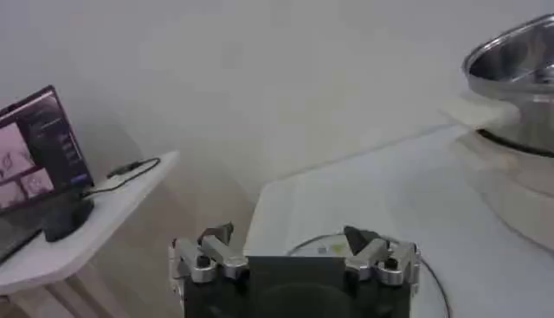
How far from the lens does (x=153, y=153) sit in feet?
2.78

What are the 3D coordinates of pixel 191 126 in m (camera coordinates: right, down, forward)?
(-0.231, -0.091, 0.791)

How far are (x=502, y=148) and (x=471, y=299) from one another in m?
0.18

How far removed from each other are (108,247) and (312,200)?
83.3 centimetres

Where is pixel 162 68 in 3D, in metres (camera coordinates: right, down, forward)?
(-0.290, -0.233, 0.731)

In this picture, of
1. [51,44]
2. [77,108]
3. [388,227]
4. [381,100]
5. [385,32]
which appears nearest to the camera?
[388,227]

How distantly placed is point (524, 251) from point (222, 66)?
663 mm

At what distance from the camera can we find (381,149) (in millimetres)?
718

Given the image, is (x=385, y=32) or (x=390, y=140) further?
(x=390, y=140)

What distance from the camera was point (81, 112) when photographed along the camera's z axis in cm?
82.7

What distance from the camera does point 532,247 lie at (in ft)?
1.17

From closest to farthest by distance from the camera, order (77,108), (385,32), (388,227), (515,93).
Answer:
(515,93)
(388,227)
(385,32)
(77,108)

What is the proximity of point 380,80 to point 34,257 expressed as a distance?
748mm

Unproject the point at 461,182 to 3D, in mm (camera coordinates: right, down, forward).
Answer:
(332, 42, 504)

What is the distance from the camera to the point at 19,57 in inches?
30.73

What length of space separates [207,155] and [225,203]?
0.543 ft

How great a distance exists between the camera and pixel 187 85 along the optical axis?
740 millimetres

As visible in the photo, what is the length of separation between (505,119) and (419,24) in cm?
40.8

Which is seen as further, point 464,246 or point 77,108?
point 77,108

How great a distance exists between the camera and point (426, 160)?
60.2 centimetres

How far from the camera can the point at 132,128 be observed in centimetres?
82.2

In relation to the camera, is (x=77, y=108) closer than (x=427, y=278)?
No

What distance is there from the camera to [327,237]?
0.53m
